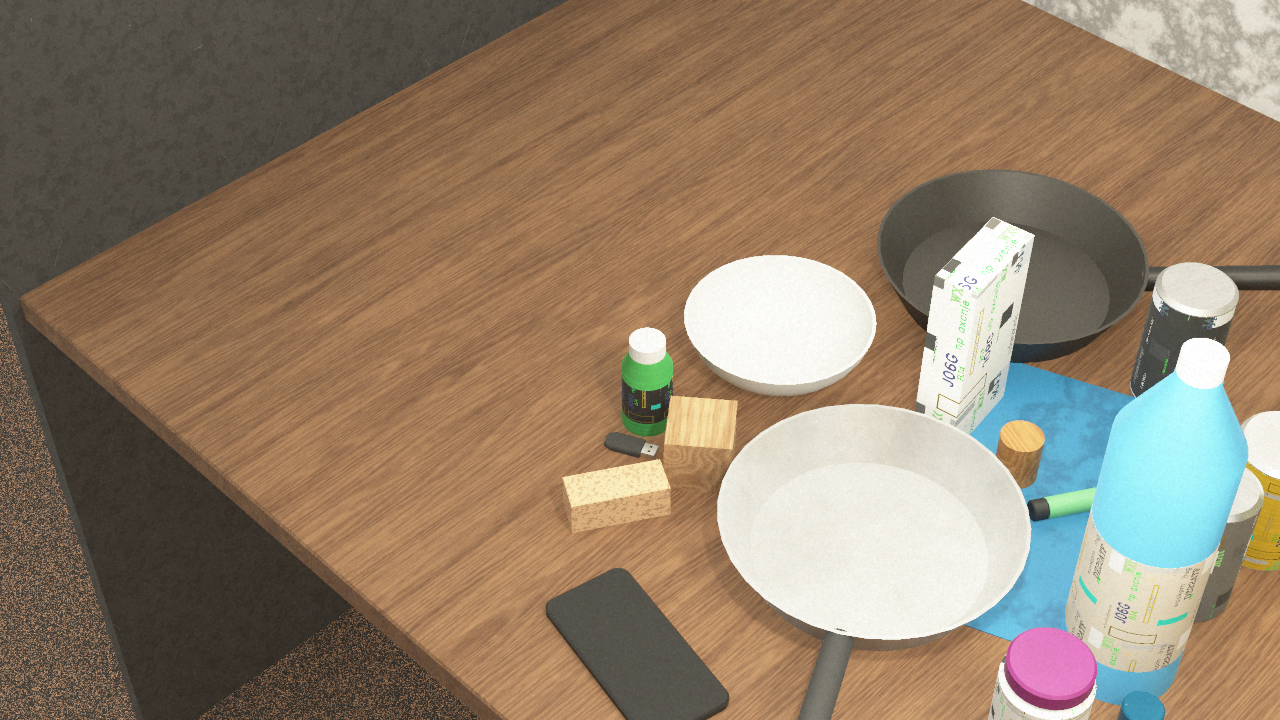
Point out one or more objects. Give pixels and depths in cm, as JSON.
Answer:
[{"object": "can", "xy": [1182, 318], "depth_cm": 146.3}, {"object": "bottle", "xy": [646, 383], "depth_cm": 148.2}]

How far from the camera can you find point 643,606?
4.543ft

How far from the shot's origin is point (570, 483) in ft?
4.735

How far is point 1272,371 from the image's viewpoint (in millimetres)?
1581

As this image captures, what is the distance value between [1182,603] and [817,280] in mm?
485

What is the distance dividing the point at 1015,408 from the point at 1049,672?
1.323 feet

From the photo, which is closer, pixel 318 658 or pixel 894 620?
pixel 894 620

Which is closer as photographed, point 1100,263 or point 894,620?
point 894,620

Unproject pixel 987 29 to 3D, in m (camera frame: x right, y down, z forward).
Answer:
(0.374, -0.356, 1.964)

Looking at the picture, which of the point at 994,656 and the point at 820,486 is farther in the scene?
the point at 820,486

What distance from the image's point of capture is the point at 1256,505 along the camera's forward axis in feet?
4.286

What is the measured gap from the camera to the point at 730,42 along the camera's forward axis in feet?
6.385

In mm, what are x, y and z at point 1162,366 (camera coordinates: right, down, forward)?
(431, 5, 1504)

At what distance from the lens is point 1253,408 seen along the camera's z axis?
1.549m

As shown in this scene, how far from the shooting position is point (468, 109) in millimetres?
1859

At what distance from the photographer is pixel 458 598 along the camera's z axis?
4.596 ft

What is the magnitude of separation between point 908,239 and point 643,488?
1.337ft

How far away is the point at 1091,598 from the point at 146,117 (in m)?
0.936
